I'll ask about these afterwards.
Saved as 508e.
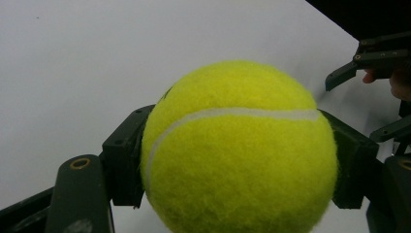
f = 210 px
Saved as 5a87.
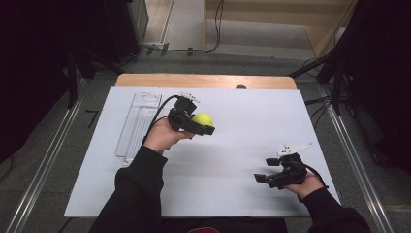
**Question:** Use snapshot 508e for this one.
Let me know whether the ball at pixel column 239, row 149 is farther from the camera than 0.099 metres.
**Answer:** no

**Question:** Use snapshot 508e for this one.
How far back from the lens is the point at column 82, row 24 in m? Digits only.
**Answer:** 0.232

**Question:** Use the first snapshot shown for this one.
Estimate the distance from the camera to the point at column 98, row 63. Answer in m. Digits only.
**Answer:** 0.220

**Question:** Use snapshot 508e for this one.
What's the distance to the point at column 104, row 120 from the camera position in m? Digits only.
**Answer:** 0.200

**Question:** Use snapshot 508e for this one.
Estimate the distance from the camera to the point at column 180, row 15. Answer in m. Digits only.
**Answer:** 0.282

